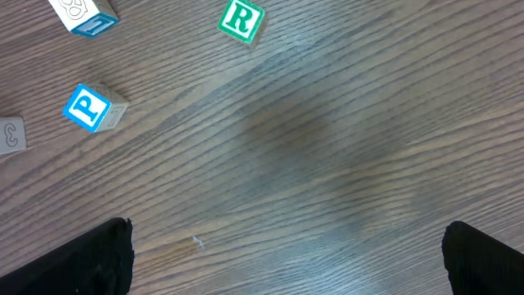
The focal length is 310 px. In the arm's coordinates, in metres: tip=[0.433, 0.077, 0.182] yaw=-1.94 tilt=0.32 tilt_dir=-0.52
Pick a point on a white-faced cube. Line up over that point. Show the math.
White-faced cube: pixel (77, 1)
Going straight down, the gripper lands at: (287, 138)
Gap right in the image ≈ -0.161 m
Gap up in the image ≈ 0.110 m
Image right, in the arm's axes = (cos(yaw), sin(yaw)) = (cos(-1.94), sin(-1.94)) = (-0.361, -0.933)
Image up, in the arm's axes = (-sin(yaw), cos(yaw)) = (0.933, -0.361)
Move = gap right × image right + gap up × image up = -0.161 × (-0.361, -0.933) + 0.110 × (0.933, -0.361) = (0.161, 0.111) m
New position = tip + move = (0.433, 0.077) + (0.161, 0.111) = (0.594, 0.188) m
Distance to move = √(0.161² + 0.111²) = 0.196 m
Already lined up (within 0.02 m)? 0.196 ≥ 0.02, so no
